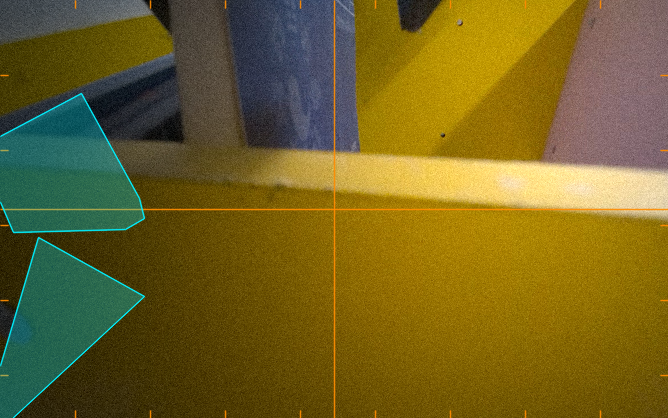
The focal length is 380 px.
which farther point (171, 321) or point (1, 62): Point (1, 62).
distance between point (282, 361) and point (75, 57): 0.258m.
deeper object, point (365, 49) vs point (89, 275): Point (365, 49).
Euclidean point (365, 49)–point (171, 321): 0.502m.
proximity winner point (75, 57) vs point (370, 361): Point (370, 361).
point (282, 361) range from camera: 0.067m.
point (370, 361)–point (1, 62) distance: 0.240m.
